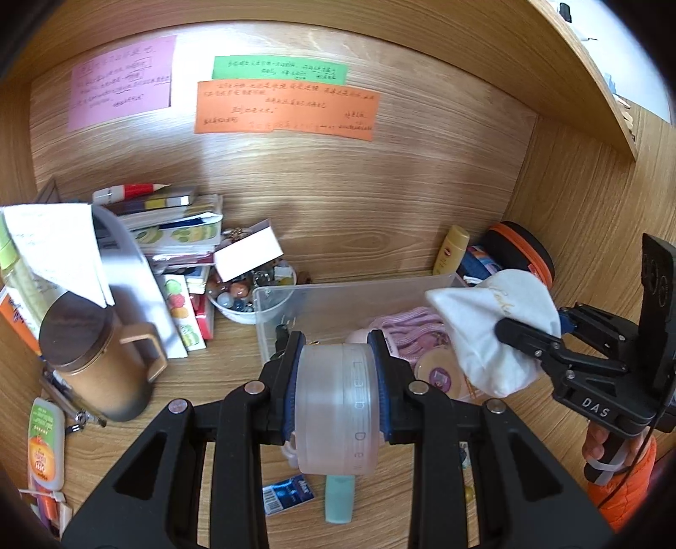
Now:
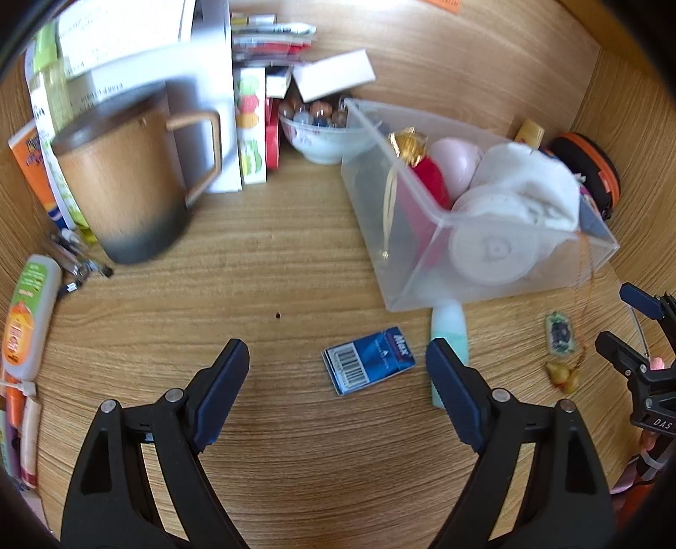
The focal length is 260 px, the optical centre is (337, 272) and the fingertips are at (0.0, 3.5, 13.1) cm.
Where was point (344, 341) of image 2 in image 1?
[266, 484]
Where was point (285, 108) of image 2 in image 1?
[210, 288]
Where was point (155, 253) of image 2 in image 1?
[135, 416]
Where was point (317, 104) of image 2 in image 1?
[235, 286]
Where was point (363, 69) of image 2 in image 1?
[271, 247]
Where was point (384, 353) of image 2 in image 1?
[292, 492]
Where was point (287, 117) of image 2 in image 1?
[213, 297]
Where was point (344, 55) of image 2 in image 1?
[252, 235]
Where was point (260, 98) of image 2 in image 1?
[185, 296]
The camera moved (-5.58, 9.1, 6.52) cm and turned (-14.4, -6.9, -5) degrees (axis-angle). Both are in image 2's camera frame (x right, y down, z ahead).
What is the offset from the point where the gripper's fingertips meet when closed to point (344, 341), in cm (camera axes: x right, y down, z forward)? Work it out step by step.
Match in image 1: (266, 484)
Lens distortion: too large to triangulate
Depth ≈ 14.6 cm
Right of the camera = (x - centre x) * depth / focal length = (344 - 337) * 14.6 / 260 = 0.4 cm
Down from the camera = (y - centre y) * depth / focal length = (341 - 272) * 14.6 / 260 = 3.9 cm
Offset = (right, down, depth) - fingertips = (0.4, 3.9, 14.6) - (0.0, 3.5, 13.1) = (0.4, 0.4, 1.5) cm
Would the fingertips close on that exact spot? maybe
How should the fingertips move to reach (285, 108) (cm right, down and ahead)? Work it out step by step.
Match in image 1: (210, 288)
Lens distortion: too large to triangulate
Depth ≈ 20.3 cm
Right of the camera ≈ -4.9 cm
Down from the camera ≈ -15.3 cm
Offset = (right, down, depth) - fingertips = (-4.9, -15.3, 20.3) - (0.0, 3.5, 13.1) = (-4.9, -18.8, 7.2) cm
Would the fingertips close on that exact spot? no
